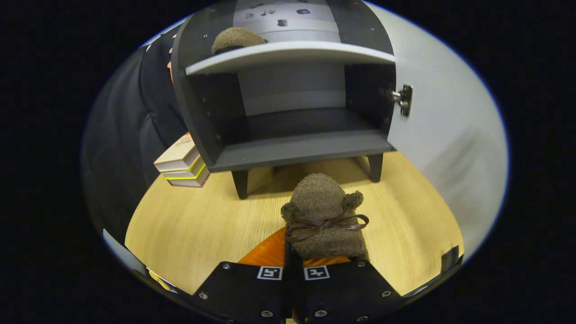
What depth would a depth sensor at the camera report for the surface at 392,251 (cm)? Number only. Answer: 15.8
The surface at 222,168 or the surface at 188,204: which one is farther away from the camera? Answer: surface at 188,204
How far back from the lens is the surface at 254,134 (cm)? Number only. Answer: 30.5
I want to know how far the surface at 333,93 is from the camera. Measure in cm. Number only. Answer: 37.5
Taking 40cm as the threshold, is the surface at 222,155 beyond it from the camera? Yes or no? Answer: no
How far are the surface at 222,168 and the surface at 272,225 from each other (cm)? Number only. Answer: 14.6
How far is it from the surface at 333,93 over to the surface at 222,155 (cm)? Number only. Answer: 36.1
What's the distance from my viewpoint to the surface at 272,225 (cm)? Number only. Answer: 24.9
